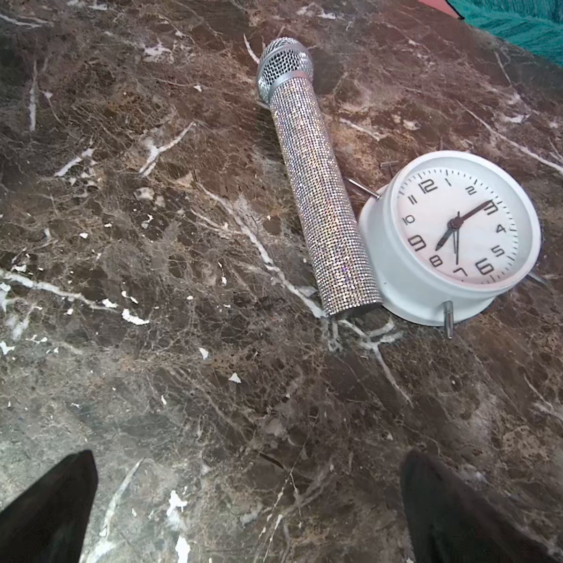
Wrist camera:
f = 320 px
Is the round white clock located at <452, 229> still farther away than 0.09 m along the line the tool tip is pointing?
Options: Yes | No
Yes
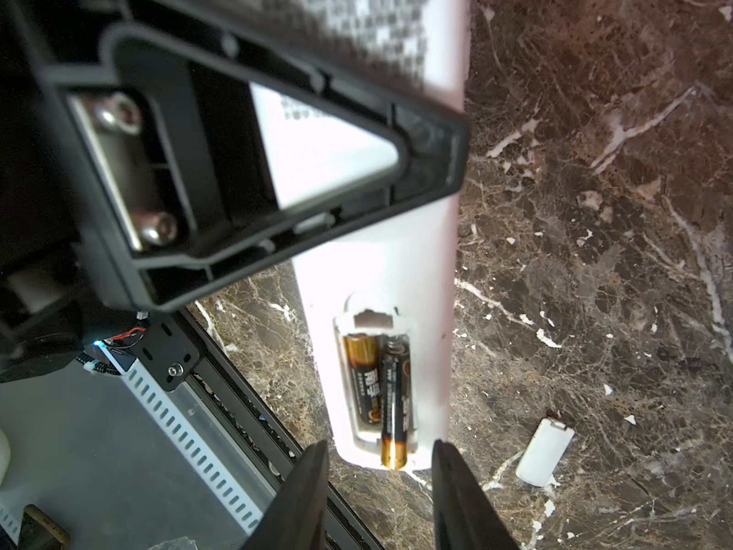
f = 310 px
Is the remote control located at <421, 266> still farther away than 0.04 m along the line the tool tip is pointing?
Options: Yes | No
No
